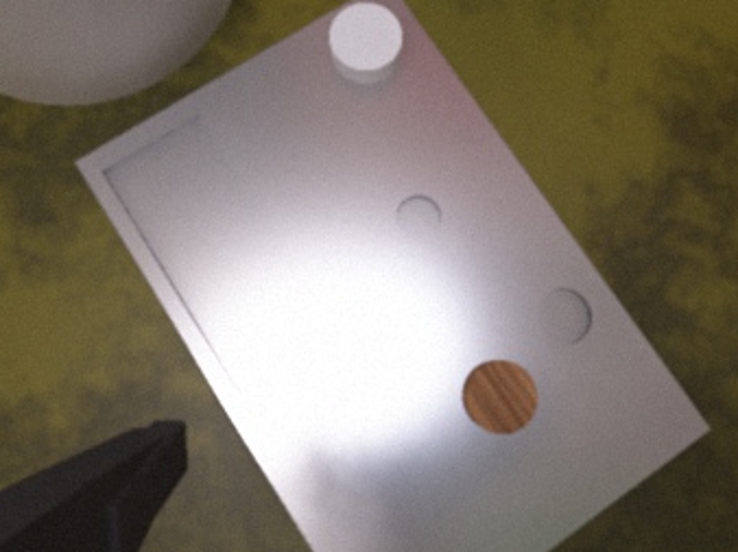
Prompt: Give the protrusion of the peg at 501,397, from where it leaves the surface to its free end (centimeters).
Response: 1

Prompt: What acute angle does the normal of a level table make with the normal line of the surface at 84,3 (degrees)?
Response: 86

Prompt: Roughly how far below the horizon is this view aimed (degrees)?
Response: 83

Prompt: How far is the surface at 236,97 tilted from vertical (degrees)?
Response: 90

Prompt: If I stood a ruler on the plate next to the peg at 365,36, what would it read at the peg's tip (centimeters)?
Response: 1

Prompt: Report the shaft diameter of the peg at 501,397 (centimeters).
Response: 2

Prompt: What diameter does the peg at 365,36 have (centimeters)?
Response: 2

